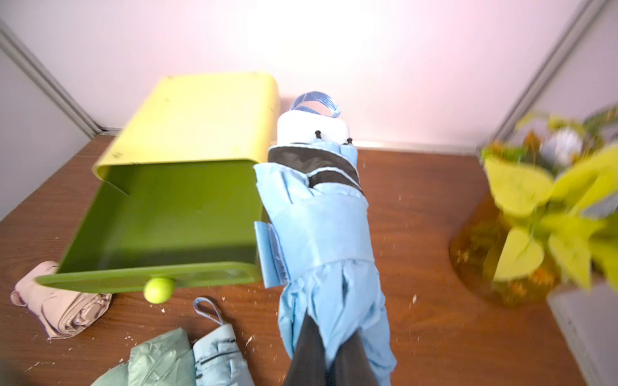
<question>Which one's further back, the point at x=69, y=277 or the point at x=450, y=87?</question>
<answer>The point at x=450, y=87.</answer>
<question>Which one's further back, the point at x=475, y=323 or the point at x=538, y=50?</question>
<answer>The point at x=538, y=50.</answer>
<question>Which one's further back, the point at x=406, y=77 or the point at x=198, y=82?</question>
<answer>The point at x=406, y=77.</answer>
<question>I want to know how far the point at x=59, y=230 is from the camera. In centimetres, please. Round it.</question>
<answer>47 cm.</answer>
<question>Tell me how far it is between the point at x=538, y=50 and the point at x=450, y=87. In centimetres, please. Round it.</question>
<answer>15 cm.</answer>
